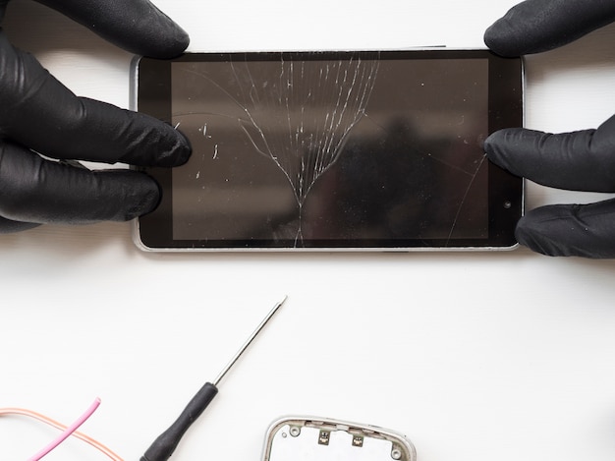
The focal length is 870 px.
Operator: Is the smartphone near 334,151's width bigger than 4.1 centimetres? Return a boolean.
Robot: True
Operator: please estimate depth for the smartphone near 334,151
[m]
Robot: 0.323 metres
